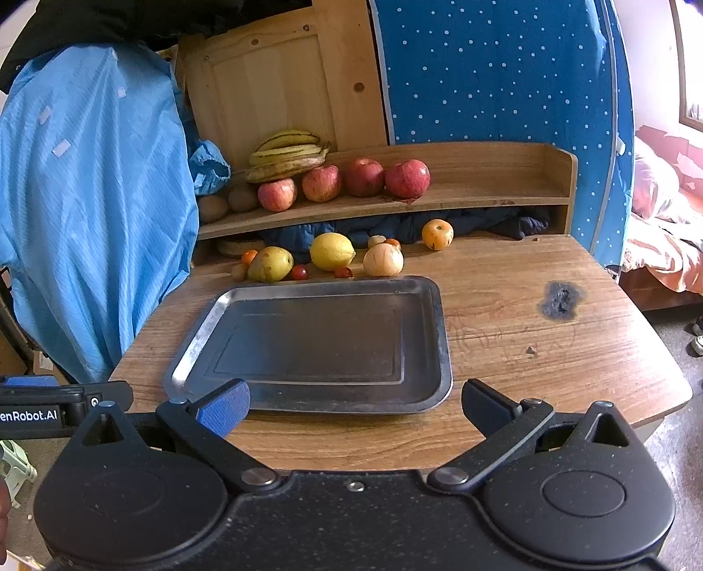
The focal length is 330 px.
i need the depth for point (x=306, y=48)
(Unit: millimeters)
427 millimeters
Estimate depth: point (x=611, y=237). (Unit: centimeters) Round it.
49 centimeters
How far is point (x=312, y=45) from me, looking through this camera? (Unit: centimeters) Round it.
42 centimeters
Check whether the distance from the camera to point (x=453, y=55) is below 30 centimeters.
no
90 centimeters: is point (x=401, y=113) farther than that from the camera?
no
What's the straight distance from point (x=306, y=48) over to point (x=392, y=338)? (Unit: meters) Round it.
0.49 meters
